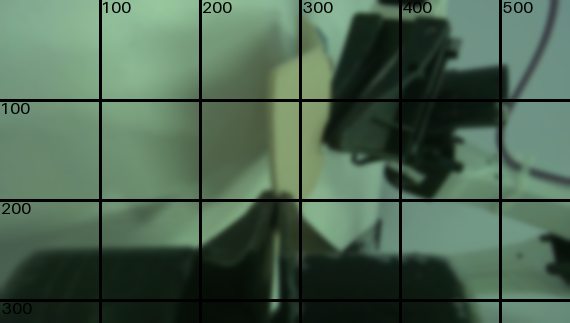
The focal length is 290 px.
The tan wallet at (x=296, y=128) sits 0.139 meters from the camera.
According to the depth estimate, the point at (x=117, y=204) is 0.137 meters from the camera.
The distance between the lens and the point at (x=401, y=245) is 0.838 meters.
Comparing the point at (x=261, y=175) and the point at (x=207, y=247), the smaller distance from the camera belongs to the point at (x=207, y=247).
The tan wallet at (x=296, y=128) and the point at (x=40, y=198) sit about 0.106 meters from each other.
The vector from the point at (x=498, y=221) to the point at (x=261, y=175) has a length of 0.732 meters.
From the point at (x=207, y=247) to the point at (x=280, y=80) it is 0.068 meters.
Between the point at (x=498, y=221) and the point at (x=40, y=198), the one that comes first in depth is the point at (x=40, y=198).
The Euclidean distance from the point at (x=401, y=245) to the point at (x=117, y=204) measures 0.838 meters.
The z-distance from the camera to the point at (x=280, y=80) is 0.114 meters.
